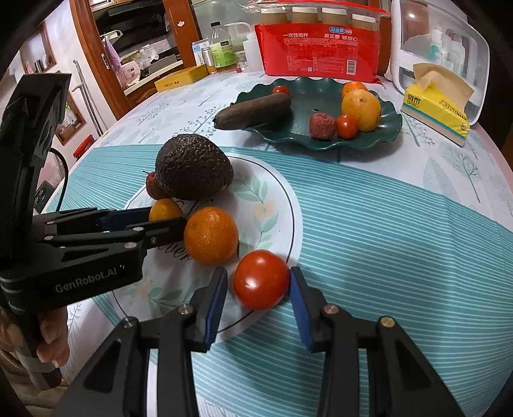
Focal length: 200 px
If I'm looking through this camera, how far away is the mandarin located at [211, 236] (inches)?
Approximately 4.7in.

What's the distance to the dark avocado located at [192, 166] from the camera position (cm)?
Somewhere near 14.5cm.

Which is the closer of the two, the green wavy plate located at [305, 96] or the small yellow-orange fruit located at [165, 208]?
The small yellow-orange fruit is closer to the camera.

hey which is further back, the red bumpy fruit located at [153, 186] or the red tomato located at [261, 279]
My answer is the red bumpy fruit.

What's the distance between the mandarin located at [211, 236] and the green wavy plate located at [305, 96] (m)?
Close to 0.288m.

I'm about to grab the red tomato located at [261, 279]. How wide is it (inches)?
Around 1.3in, I'd say.

